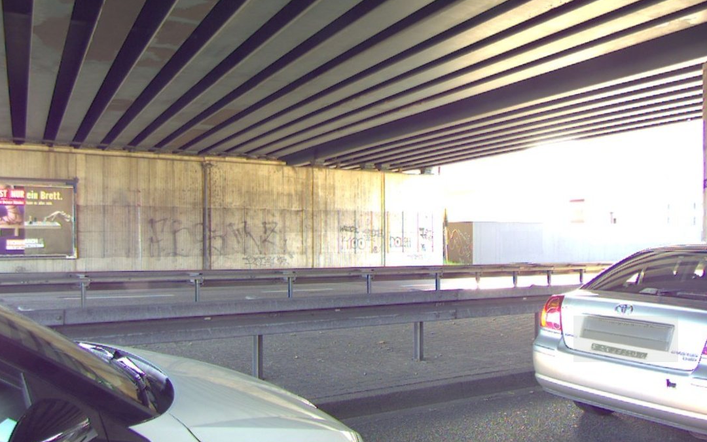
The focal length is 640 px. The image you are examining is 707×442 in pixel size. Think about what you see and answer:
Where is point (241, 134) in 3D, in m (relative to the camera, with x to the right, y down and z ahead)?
(-4.29, -3.19, 24.45)

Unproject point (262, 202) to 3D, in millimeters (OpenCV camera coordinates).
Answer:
(-4138, -829, 28785)

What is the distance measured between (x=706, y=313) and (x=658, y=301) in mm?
273

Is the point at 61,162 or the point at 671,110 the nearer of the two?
the point at 671,110

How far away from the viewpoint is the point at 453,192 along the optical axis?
38713 mm

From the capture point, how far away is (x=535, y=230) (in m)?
40.8

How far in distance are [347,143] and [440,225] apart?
9.85 m

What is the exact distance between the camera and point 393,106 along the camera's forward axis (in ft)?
65.0

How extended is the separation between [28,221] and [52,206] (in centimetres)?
99

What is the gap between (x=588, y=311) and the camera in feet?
15.6

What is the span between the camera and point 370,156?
106 feet

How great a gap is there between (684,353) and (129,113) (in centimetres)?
1844

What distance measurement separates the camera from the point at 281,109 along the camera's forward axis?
65.0 ft

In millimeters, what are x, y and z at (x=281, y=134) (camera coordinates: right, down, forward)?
(-2857, -3259, 25132)

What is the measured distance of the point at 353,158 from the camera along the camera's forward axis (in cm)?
3411

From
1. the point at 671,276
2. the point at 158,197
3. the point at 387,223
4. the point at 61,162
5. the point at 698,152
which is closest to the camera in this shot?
the point at 671,276

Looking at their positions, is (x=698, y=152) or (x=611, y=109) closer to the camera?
(x=698, y=152)

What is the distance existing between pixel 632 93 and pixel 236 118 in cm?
1156

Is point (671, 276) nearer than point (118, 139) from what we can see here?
Yes

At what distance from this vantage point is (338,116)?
21188mm

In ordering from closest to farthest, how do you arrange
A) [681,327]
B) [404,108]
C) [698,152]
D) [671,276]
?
1. [681,327]
2. [671,276]
3. [698,152]
4. [404,108]

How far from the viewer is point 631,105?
68.0 ft

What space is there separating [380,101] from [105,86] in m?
8.59
